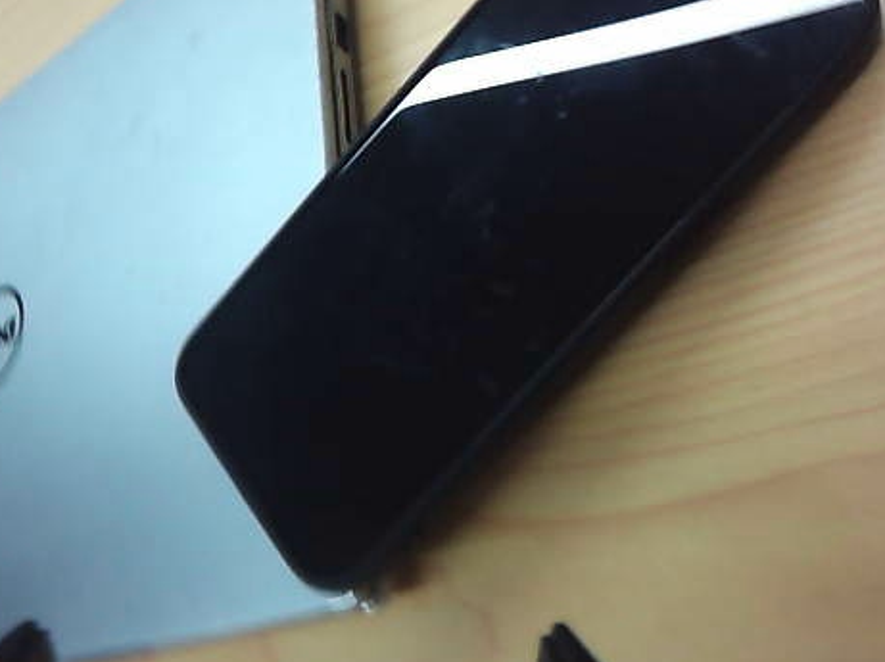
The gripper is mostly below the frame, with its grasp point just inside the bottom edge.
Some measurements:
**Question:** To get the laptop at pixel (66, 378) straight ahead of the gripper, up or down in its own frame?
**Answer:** Shift down.

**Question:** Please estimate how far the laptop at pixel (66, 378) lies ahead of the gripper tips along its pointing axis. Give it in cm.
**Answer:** That'd be 16.4 cm.

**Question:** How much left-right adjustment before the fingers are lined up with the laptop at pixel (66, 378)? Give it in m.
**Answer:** For the laptop at pixel (66, 378): 0.095 m left.

